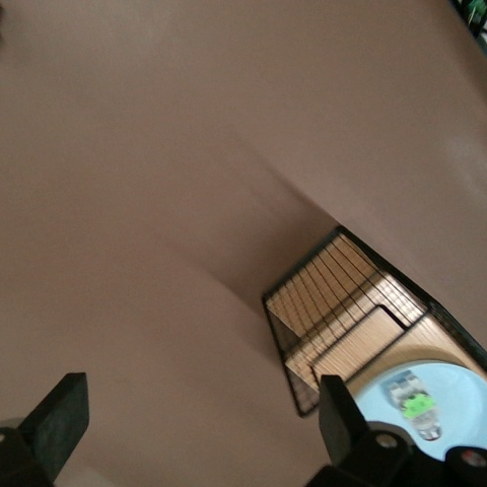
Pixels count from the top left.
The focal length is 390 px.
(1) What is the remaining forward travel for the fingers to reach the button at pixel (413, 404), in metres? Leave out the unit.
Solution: 0.260
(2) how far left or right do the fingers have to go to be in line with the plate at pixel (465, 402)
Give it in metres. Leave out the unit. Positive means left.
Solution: -0.285
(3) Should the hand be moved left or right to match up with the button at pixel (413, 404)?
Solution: right
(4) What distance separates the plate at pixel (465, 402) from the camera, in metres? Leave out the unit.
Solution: 0.453
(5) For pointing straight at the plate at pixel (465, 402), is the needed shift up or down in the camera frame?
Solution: down
